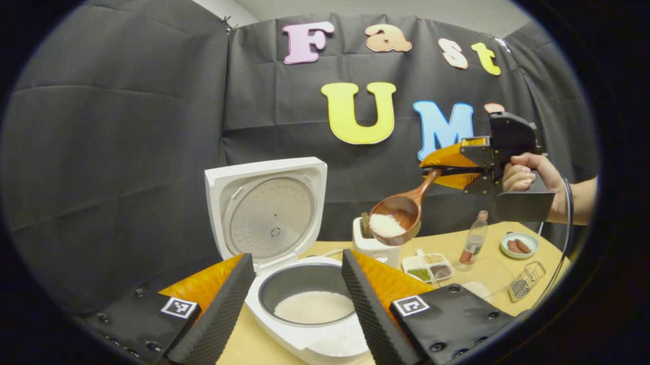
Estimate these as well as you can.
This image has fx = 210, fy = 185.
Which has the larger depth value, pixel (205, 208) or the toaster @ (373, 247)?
pixel (205, 208)

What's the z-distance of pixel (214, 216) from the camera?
about 262 millimeters

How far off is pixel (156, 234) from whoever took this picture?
about 520 millimeters

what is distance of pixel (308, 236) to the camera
about 477 millimeters

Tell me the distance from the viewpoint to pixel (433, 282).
about 498 millimeters

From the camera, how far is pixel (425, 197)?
about 875 millimeters

